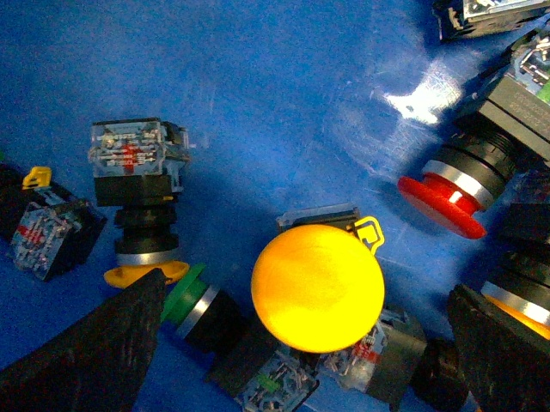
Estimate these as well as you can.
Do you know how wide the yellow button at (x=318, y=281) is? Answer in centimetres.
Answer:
Just about 3.7 cm.
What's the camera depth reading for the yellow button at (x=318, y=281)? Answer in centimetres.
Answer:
Approximately 9.6 cm.
